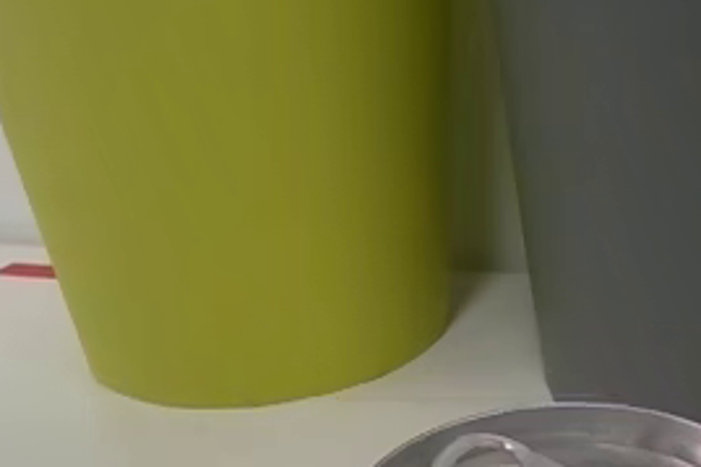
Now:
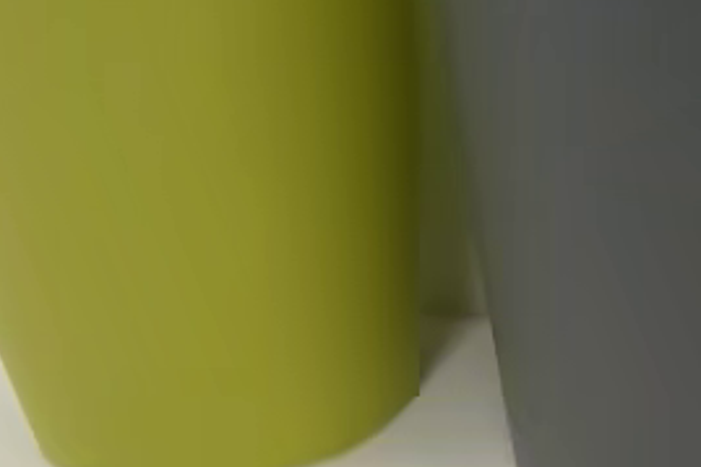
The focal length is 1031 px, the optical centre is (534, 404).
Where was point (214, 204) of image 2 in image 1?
[269, 130]
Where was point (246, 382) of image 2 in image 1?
[293, 302]
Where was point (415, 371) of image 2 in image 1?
[446, 309]
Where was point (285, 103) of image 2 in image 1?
[334, 36]
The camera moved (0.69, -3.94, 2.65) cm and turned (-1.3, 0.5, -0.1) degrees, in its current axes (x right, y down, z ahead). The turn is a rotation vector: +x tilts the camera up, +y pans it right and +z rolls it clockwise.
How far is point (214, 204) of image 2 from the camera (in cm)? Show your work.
In image 1: (269, 130)
Lens distortion: small
Without the rotation = (269, 130) rotated by (1.3, -0.5, 0.1) degrees = (258, 104)
Disparity in y = 104 − 204 = -100 px
Pixels from centre = 104 − 404 = -300 px
Depth = (focal length × move down − pixels from centre × move ahead) ÷ disparity = (1031 × (-3.94) − (-300) × 2.65) ÷ (-100) = (-4062.14 − (-795)) ÷ (-100) = -3267.14 ÷ (-100) = 32.7 cm
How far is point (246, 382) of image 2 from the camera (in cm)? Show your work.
In image 1: (293, 302)
Lens distortion: small
Without the rotation = (293, 302) rotated by (1.3, -0.5, 0.1) degrees = (283, 278)
Disparity in y = 278 − 382 = -104 px
Pixels from centre = 278 − 404 = -126 px
Depth = (focal length × move down − pixels from centre × move ahead) ÷ disparity = (1031 × (-3.94) − (-126) × 2.65) ÷ (-104) = (-4062.14 − (-333.9)) ÷ (-104) = -3728.24 ÷ (-104) = 35.8 cm
